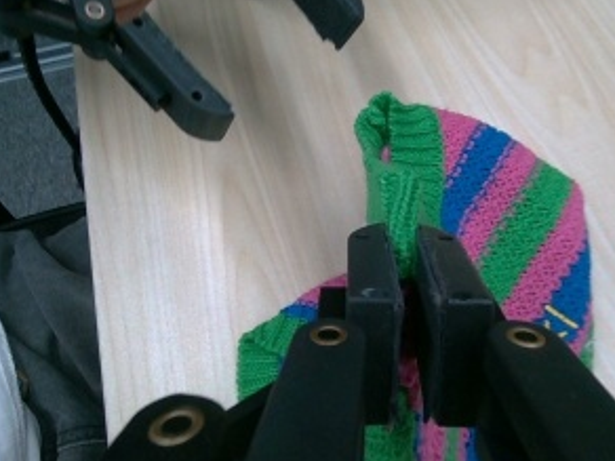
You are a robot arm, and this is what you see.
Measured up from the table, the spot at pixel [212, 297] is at 0.0 in.
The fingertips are 3.6 in off the table.
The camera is 7.7 in above the table.
